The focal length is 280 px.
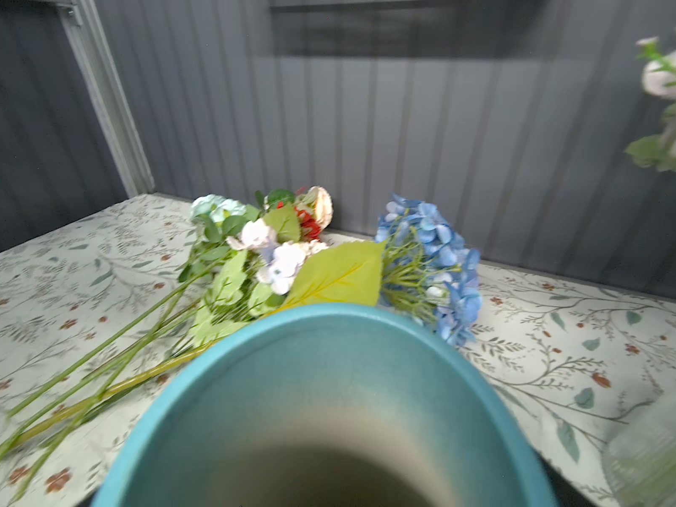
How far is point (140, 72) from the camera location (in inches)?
23.35

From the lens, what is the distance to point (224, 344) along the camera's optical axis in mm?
68

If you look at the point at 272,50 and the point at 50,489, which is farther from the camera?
the point at 272,50

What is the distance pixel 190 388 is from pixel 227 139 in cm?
62.2

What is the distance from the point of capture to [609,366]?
1.022 feet

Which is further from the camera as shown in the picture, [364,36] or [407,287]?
[364,36]

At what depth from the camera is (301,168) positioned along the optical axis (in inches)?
22.09

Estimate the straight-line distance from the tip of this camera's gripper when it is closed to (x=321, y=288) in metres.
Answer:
0.193

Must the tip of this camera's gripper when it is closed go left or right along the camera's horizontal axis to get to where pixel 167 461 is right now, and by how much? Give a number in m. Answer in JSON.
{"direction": "left", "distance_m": 0.033}

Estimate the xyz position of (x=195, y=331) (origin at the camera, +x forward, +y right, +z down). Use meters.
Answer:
(0.308, -0.153, 0.078)

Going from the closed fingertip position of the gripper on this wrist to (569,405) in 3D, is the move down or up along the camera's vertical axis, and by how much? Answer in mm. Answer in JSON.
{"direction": "down", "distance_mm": 89}

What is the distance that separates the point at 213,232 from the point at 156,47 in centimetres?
39.7

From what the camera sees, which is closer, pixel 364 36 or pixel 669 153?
pixel 669 153

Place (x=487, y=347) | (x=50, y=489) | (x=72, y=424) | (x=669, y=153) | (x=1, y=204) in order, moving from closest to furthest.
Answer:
(x=669, y=153) < (x=50, y=489) < (x=72, y=424) < (x=487, y=347) < (x=1, y=204)

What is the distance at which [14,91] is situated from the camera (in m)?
0.508

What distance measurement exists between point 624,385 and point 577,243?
0.214 meters

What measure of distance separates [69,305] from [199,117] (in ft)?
1.302

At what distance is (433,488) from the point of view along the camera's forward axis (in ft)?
0.239

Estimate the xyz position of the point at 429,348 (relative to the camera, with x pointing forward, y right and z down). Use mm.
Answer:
(65, 21, 20)

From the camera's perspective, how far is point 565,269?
46.1cm

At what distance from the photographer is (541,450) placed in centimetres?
24.7

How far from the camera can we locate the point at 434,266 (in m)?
0.307

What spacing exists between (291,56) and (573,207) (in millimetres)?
489

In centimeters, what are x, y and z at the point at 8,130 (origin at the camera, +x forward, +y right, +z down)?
(51.3, -59.8, -21.0)

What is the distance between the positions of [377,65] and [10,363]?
580mm

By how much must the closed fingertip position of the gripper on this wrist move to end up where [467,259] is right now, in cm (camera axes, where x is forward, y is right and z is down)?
(19.3, 13.2, -4.3)

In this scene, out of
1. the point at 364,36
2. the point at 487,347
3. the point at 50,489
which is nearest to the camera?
the point at 50,489
